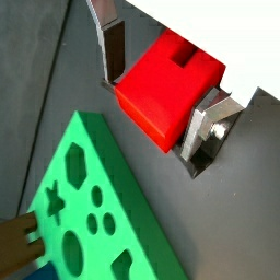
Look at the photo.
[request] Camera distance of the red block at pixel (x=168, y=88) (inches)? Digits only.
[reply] 5.9
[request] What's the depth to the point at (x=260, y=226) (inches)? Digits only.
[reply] 6.7
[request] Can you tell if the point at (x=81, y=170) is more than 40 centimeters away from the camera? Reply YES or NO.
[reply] NO
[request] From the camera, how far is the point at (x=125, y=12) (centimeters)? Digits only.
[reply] 25.7
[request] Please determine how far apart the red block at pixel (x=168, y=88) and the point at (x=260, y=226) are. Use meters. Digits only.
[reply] 0.140
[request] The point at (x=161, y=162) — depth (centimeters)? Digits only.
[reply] 23.0
